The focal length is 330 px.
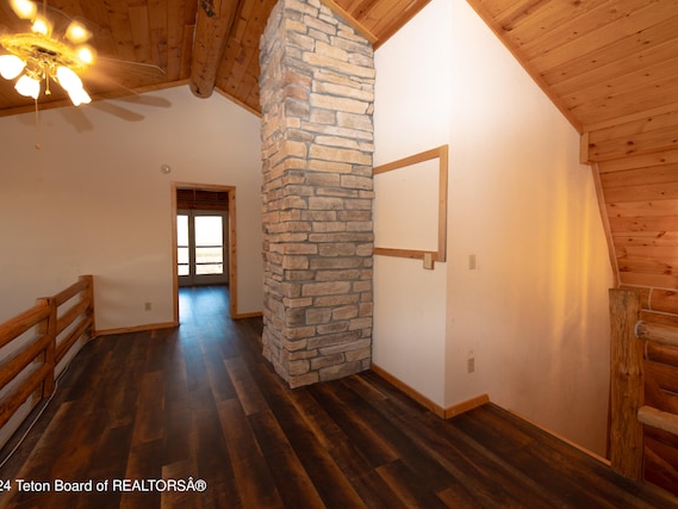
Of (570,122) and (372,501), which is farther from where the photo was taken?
(570,122)

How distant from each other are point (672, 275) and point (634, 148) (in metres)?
1.52

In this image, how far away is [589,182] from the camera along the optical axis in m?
3.41

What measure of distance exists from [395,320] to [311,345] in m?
0.78

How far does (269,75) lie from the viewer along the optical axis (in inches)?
125

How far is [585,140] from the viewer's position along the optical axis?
128 inches

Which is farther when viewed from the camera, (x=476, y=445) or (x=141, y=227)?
(x=141, y=227)

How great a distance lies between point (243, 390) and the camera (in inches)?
113

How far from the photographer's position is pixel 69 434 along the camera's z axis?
7.42 feet

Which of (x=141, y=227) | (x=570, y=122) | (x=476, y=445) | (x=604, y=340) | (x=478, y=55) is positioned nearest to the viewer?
(x=476, y=445)

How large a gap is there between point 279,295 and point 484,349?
181cm

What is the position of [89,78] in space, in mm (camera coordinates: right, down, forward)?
(-2955, -2099, 3998)

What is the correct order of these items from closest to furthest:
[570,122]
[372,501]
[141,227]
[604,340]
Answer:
[372,501] → [570,122] → [604,340] → [141,227]

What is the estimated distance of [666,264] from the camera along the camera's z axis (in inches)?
133

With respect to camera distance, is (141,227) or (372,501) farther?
(141,227)

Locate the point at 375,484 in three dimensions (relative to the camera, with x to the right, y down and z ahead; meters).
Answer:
(0.21, 1.25, 1.78)

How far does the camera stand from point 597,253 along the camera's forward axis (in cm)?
355

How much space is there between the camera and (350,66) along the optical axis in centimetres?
302

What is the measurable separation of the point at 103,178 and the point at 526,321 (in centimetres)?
535

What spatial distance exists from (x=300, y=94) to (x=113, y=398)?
2.96m

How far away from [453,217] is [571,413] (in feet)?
8.94

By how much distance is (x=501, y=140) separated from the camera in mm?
2625

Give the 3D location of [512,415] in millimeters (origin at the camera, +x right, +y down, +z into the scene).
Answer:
(1307, 1205, 2407)
